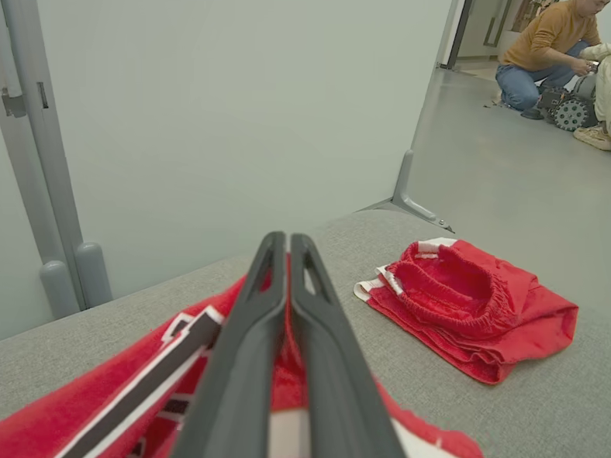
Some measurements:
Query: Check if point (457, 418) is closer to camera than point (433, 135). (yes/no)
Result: Yes.
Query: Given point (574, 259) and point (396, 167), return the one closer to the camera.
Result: Point (396, 167).
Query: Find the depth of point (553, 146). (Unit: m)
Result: Roughly 2.38 m.
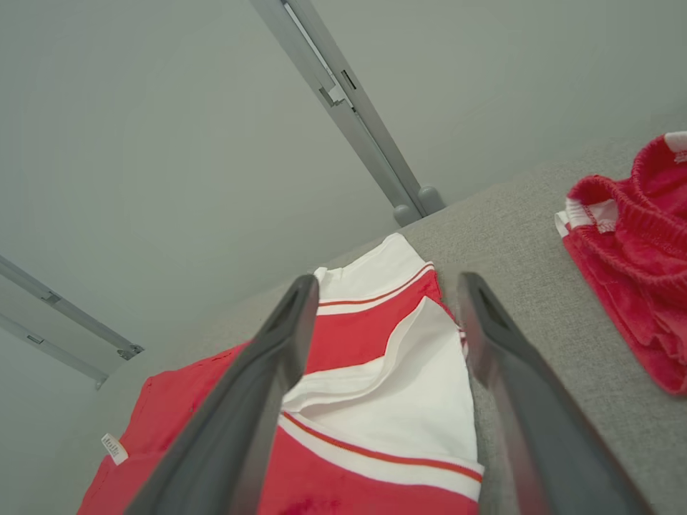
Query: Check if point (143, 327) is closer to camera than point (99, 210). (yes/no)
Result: No.
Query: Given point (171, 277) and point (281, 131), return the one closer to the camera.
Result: Point (281, 131).
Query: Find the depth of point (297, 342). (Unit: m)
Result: Roughly 0.09 m.
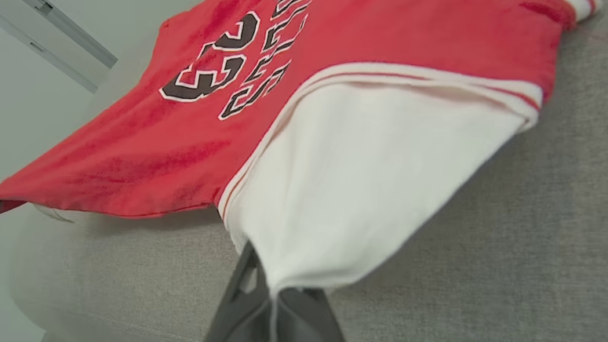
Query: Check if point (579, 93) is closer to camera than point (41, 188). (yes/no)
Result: Yes.
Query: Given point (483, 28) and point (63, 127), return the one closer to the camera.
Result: Point (483, 28).
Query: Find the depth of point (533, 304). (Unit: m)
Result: Roughly 0.13 m.
